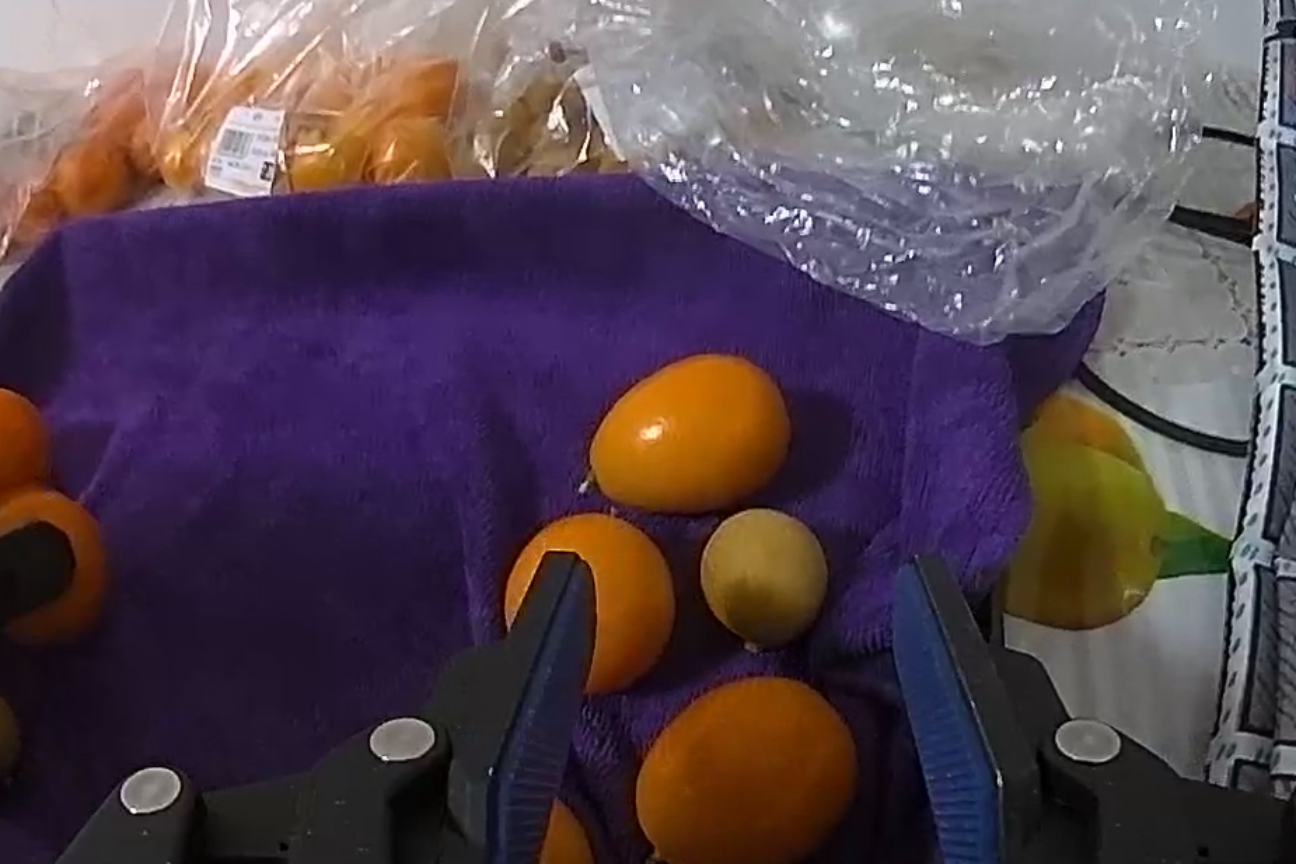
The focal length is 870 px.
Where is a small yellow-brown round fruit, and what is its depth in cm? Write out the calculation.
Pixel: (762, 569)
Endpoints: (712, 536), (818, 615)
Apparent size = sqrt((818 - 712)^2 + (615 - 536)^2) = 132 px
Physical size ≈ 2.4 cm
Distance = focal length * physical size / apparent size = 870 * 2.4 / 132 = 15.8 cm
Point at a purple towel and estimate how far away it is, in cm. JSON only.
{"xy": [318, 417], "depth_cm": 21.9}
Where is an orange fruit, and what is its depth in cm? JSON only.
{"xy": [746, 784], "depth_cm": 11.6}
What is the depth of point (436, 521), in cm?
18.6
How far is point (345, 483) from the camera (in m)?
0.20
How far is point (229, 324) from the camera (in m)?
0.25
